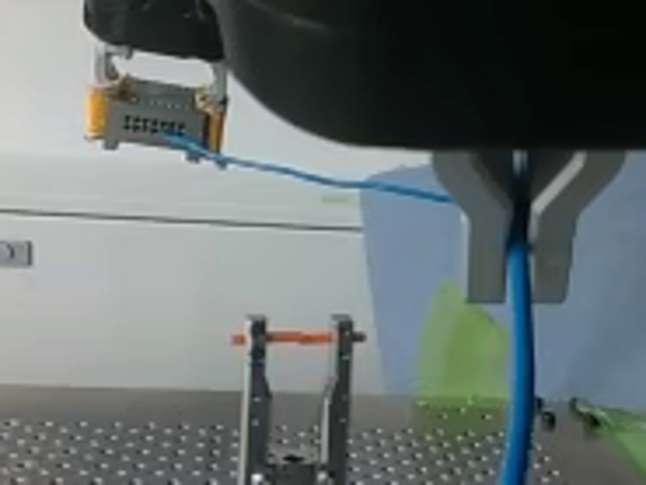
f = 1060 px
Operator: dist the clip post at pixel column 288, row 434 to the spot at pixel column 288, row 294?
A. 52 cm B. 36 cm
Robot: A
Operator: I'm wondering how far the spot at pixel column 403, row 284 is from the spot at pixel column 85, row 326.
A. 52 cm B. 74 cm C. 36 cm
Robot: C
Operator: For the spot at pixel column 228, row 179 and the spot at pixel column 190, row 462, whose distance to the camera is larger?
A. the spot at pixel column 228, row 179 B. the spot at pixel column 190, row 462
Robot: A
